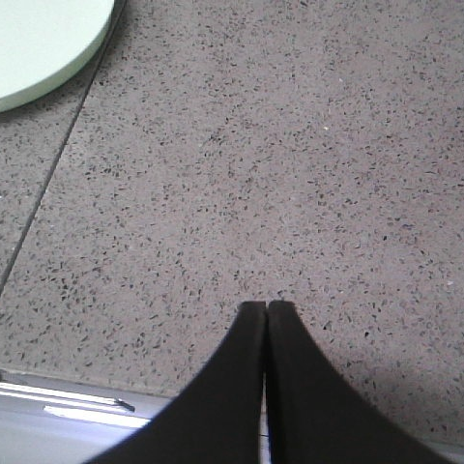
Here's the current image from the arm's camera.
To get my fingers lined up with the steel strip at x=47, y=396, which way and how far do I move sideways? Left by 9.9 cm
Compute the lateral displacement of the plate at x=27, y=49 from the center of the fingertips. Left by 14.9 cm
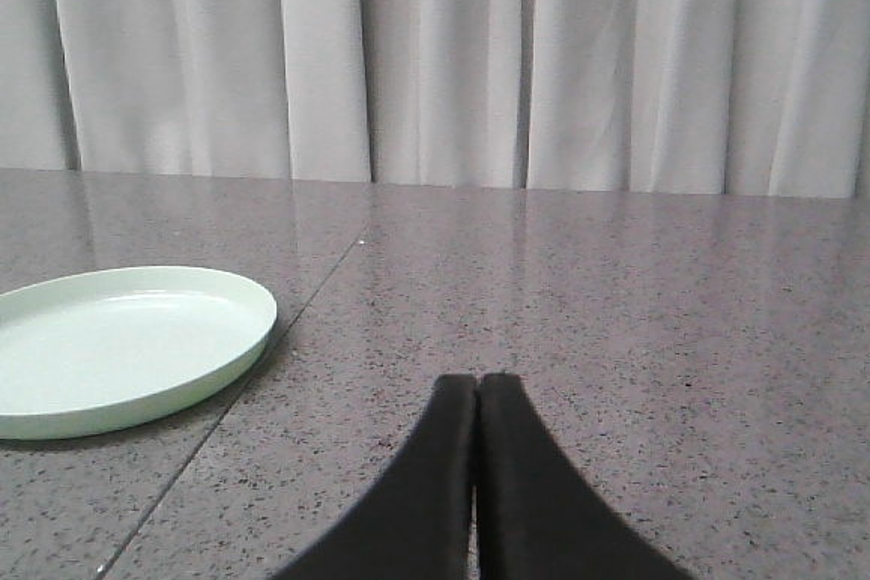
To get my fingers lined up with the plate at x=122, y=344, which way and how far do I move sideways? Left by 20.4 cm
